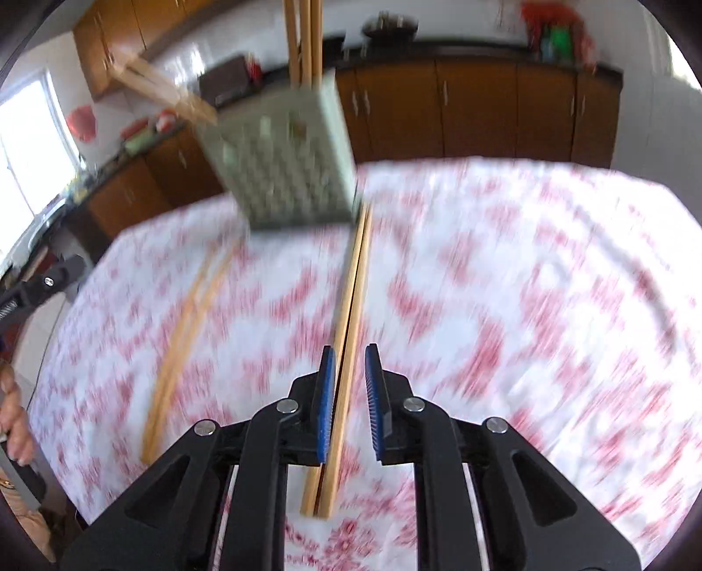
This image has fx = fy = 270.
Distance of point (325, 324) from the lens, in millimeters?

196

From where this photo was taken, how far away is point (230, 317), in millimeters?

221

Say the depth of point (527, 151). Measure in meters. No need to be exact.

1.10

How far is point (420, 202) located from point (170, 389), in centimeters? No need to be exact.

30

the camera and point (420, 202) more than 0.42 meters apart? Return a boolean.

false

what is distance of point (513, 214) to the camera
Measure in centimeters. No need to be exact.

24

